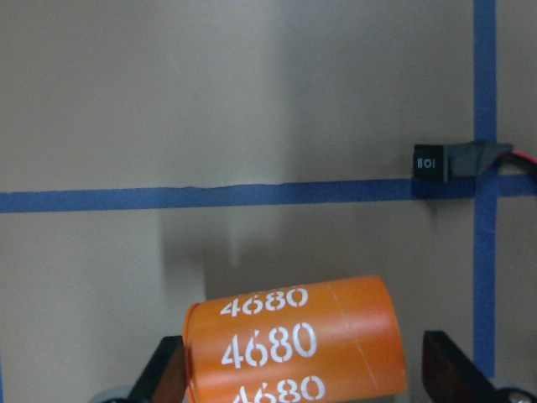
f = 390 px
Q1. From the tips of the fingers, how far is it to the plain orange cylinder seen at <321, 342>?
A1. approximately 0.9 inches

